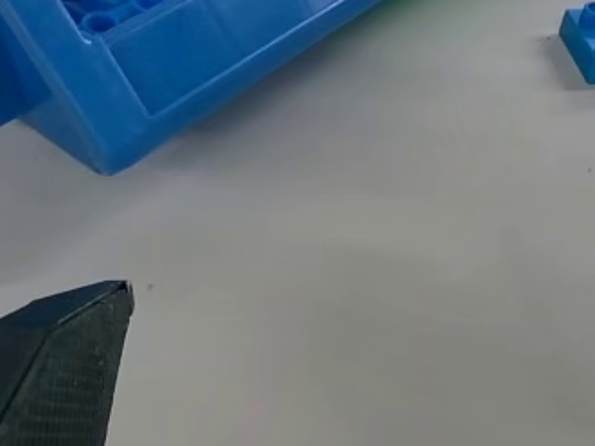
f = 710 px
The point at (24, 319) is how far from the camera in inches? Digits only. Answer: 3.1
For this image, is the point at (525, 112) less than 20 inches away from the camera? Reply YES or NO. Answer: YES
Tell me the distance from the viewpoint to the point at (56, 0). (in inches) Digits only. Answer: 6.3
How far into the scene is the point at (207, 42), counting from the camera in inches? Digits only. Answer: 7.2
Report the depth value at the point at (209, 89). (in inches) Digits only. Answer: 7.2
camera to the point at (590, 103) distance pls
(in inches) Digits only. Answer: 9.1
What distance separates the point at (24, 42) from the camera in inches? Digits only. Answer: 6.3
